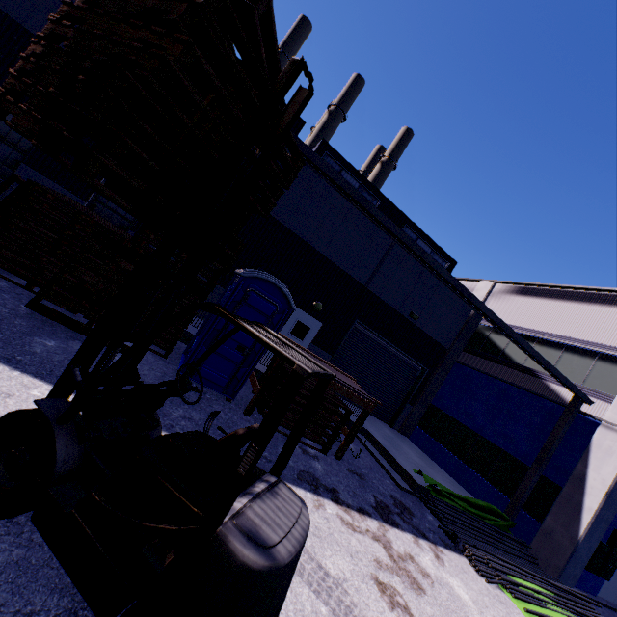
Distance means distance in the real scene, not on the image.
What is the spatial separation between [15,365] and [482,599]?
28.0 feet

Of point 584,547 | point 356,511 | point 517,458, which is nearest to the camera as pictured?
point 356,511

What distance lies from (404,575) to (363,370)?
10332mm

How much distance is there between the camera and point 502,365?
1427 centimetres

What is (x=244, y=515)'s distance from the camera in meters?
2.02

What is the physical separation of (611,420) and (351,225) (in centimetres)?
1136

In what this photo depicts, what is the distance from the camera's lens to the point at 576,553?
30.1 ft

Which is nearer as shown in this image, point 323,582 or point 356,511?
point 323,582

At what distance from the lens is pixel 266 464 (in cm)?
552

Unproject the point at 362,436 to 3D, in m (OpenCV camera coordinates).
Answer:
(2.05, 4.80, 11.60)

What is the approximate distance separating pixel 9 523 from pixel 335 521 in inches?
172

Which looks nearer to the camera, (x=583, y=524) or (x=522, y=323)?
(x=583, y=524)

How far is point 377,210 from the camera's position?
7.08 meters

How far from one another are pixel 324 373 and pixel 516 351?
1526cm

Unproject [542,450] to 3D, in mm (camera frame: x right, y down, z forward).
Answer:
(8099, 4926, 10688)

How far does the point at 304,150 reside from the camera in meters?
6.40

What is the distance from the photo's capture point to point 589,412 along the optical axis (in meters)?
10.8

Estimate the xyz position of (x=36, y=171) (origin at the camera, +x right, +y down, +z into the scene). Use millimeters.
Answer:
(-8725, -4401, 9883)

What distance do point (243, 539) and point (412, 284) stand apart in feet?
47.0

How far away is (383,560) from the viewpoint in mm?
4898

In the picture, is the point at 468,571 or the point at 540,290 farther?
the point at 540,290

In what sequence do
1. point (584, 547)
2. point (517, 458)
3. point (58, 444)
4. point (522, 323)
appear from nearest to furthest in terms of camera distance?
point (58, 444)
point (584, 547)
point (517, 458)
point (522, 323)

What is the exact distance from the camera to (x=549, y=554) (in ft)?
31.3
